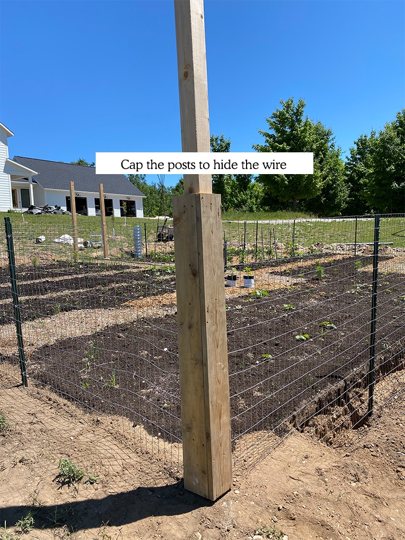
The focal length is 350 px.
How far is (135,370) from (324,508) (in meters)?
2.23

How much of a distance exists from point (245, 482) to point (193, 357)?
0.92m

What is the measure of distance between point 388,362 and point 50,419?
3.67m

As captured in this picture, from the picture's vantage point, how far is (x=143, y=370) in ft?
12.3

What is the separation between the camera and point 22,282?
8.59m

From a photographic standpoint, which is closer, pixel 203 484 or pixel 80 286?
pixel 203 484

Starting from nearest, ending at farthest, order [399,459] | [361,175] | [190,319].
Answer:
[190,319] < [399,459] < [361,175]

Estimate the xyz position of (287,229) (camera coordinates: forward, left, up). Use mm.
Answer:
(16984, -4100, 1971)

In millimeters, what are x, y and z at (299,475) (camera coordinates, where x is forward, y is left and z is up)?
(2256, -619, -1315)

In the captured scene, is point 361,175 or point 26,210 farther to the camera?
point 361,175

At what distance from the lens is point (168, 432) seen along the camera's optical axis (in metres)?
2.69

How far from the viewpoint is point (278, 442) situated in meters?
2.62

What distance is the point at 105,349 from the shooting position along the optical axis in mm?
3969

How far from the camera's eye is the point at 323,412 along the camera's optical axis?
10.8 feet

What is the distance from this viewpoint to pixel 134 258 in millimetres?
11633

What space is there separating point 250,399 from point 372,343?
1.20 metres

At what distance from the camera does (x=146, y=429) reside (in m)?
2.80

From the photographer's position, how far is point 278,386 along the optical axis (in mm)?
3354

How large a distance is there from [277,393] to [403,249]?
12323 millimetres

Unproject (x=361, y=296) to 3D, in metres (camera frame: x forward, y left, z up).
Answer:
(6.77, -3.05, -0.50)

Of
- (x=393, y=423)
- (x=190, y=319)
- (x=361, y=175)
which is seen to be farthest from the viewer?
(x=361, y=175)

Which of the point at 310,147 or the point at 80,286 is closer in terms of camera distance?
the point at 80,286

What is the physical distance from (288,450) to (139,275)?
22.7 ft
